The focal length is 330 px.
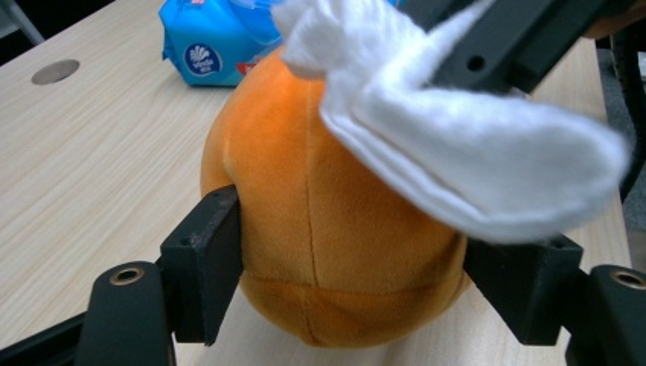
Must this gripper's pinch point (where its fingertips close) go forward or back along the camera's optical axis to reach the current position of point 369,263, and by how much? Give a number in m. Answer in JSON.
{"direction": "back", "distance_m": 0.036}

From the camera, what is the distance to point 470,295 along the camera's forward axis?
164 millimetres

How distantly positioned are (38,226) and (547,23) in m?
0.291

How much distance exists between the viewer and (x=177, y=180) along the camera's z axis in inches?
9.29

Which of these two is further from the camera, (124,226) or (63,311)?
(124,226)

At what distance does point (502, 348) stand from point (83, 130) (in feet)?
1.130

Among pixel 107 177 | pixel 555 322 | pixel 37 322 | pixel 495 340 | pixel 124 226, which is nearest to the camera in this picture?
pixel 555 322

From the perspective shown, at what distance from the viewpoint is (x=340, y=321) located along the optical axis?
81 millimetres

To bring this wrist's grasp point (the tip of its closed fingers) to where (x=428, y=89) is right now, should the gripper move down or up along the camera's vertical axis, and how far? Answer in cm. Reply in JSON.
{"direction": "up", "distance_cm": 2.1}

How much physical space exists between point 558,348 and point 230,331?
0.150m

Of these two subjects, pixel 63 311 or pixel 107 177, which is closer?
pixel 63 311

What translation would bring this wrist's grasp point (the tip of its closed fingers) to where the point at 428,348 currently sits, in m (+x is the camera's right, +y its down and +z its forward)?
(0.039, 0.070, 0.039)

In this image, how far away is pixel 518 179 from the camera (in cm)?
4.4

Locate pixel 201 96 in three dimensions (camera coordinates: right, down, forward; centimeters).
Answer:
(-10.8, -7.8, 29.8)

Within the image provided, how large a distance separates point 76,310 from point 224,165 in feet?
0.545

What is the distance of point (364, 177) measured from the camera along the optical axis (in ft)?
0.233

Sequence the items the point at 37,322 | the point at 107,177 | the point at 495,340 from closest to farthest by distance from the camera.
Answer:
1. the point at 495,340
2. the point at 37,322
3. the point at 107,177

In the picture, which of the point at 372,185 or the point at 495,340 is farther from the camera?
the point at 495,340

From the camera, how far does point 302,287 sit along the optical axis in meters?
0.080

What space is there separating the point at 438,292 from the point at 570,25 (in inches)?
2.48

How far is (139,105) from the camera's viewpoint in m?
0.301

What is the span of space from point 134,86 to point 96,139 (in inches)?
2.95

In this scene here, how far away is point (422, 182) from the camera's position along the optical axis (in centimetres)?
5.0

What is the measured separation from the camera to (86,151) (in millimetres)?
267

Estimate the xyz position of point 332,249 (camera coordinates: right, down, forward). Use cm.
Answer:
(0.3, 1.5, 7.6)

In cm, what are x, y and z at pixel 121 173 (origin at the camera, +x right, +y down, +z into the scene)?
(-15.1, -0.7, 24.8)

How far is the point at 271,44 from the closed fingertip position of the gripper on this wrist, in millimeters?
187
